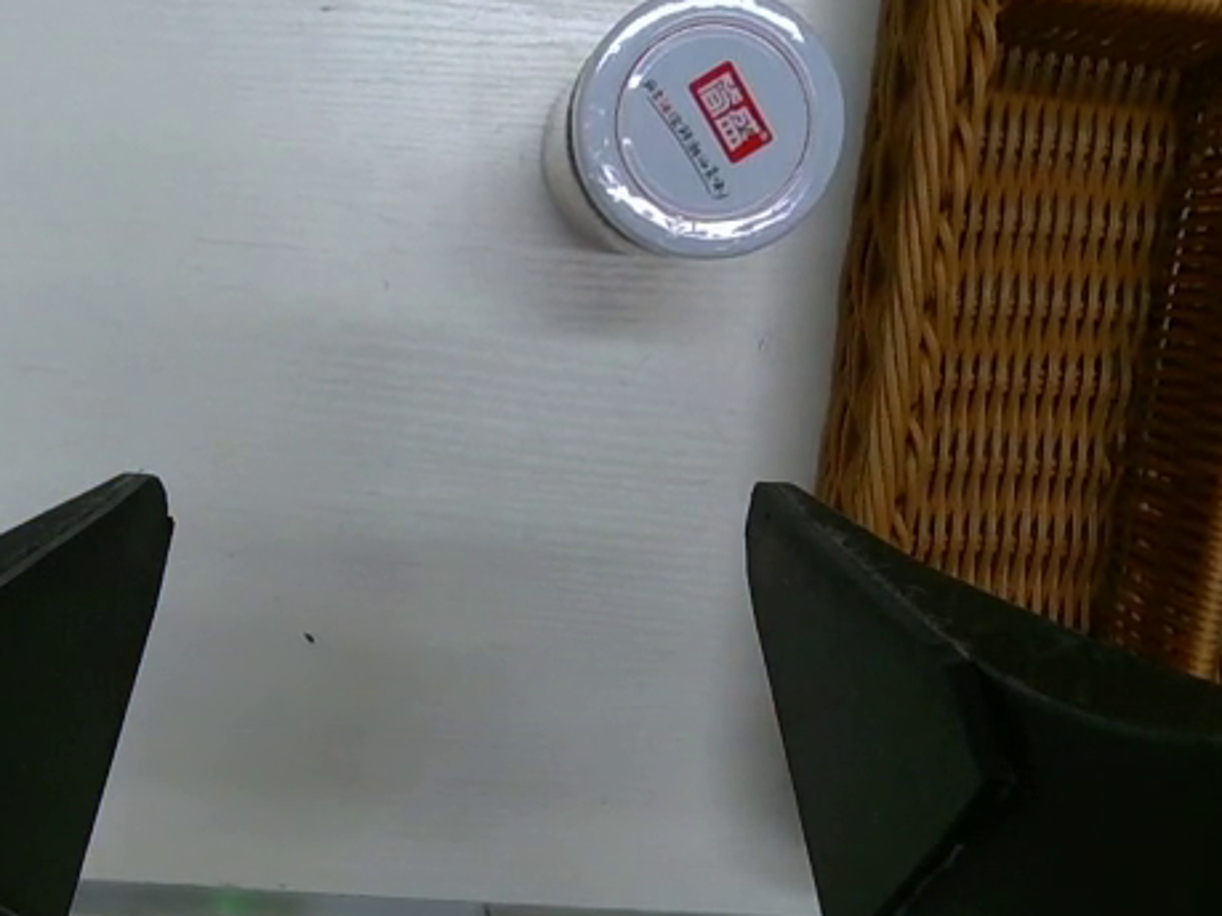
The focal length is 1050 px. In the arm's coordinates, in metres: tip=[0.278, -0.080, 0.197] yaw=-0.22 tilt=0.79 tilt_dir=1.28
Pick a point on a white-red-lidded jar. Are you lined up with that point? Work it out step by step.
White-red-lidded jar: pixel (696, 137)
Going straight down, the gripper lands at: (435, 380)
Offset right in the picture ≈ 0.058 m
Offset up in the picture ≈ 0.064 m
Picture right, in the arm's axes = (cos(yaw), sin(yaw)) = (cos(-0.22), sin(-0.22)) = (0.976, -0.218)
Picture up, in the arm's axes = (-sin(yaw), cos(yaw)) = (0.218, 0.976)
Move = offset right × picture right + offset up × picture up = 0.058 × (0.976, -0.218) + 0.064 × (0.218, 0.976) = (0.071, 0.050) m
New position = tip + move = (0.278, -0.080) + (0.071, 0.050) = (0.349, -0.030) m
Distance to move = √(0.071² + 0.050²) = 0.087 m
Lined up (within 0.02 m)? 0.087 ≥ 0.02, so no
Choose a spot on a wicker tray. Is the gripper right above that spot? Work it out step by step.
Wicker tray: pixel (1122, 57)
Going straight down, the gripper lands at: (435, 380)
Offset right in the picture ≈ 0.209 m
Offset up in the picture ≈ 0.101 m
Picture right, in the arm's axes = (cos(yaw), sin(yaw)) = (cos(-0.22), sin(-0.22)) = (0.976, -0.218)
Picture up, in the arm's axes = (-sin(yaw), cos(yaw)) = (0.218, 0.976)
Move = offset right × picture right + offset up × picture up = 0.209 × (0.976, -0.218) + 0.101 × (0.218, 0.976) = (0.226, 0.053) m
New position = tip + move = (0.278, -0.080) + (0.226, 0.053) = (0.504, -0.027) m
Distance to move = √(0.226² + 0.053²) = 0.232 m
Lined up (within 0.02 m)? 0.232 ≥ 0.02, so no
